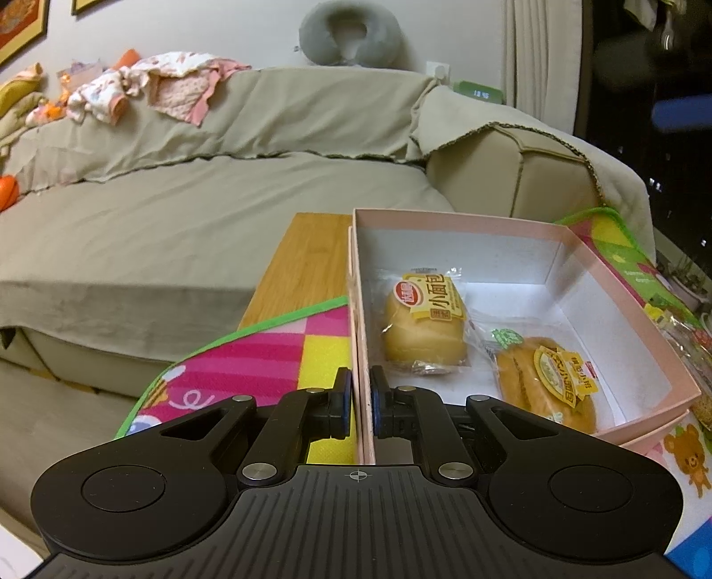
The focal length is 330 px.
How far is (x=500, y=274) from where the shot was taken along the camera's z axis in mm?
271

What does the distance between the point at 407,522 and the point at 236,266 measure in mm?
466

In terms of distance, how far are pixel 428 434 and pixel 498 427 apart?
0.02m

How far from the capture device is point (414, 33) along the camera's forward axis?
2.911ft

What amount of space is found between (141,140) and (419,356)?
1.14m

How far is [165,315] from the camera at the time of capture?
47.3cm

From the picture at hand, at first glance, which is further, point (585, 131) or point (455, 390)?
point (585, 131)

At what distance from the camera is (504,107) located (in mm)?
732

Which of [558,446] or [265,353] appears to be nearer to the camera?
[558,446]

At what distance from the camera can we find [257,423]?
0.08 metres

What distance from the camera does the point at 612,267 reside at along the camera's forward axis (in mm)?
354

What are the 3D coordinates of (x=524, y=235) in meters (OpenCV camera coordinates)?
(0.141, -0.049, 0.253)

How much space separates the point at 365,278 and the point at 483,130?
38.4cm

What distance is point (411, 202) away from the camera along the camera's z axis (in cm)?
64.8

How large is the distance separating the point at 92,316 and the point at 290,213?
1.423ft

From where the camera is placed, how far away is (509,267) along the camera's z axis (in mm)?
268

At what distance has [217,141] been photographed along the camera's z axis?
2.876ft

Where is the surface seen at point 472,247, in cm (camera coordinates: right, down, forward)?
(9.3, -3.8, 25.7)

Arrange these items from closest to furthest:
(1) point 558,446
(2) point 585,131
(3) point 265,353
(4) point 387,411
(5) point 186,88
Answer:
(1) point 558,446
(4) point 387,411
(3) point 265,353
(2) point 585,131
(5) point 186,88

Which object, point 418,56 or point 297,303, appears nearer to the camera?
point 297,303

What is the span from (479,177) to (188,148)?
86.5 cm

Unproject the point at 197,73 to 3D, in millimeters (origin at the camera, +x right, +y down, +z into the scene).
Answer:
(-482, -664, 751)

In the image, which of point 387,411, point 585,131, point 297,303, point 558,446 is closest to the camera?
point 558,446
